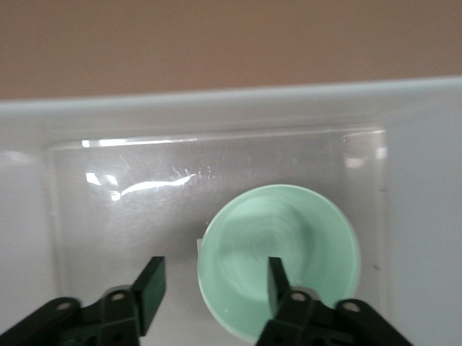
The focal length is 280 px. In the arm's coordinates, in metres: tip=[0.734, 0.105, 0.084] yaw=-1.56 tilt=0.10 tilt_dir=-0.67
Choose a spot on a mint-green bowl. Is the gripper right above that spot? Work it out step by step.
Mint-green bowl: at (289, 223)
Spot straight below the gripper: (215, 250)
Offset right in the image: about 0.066 m
Offset up in the image: about 0.019 m
Image right, in the arm's axes = (cos(yaw), sin(yaw)) = (cos(-1.56), sin(-1.56)) = (0.011, -1.000)
Image up, in the arm's axes = (-sin(yaw), cos(yaw)) = (1.000, 0.011)
Move = offset right * image right + offset up * image up = 0.066 * (0.011, -1.000) + 0.019 * (1.000, 0.011) = (0.020, -0.066) m
Target = tip + move = (0.734, 0.105) + (0.020, -0.066) = (0.754, 0.039) m
Length of the move = sqrt(0.020^2 + (-0.066)^2) = 0.069 m
Lined up (within 0.02 m)? 0.069 >= 0.02, so no
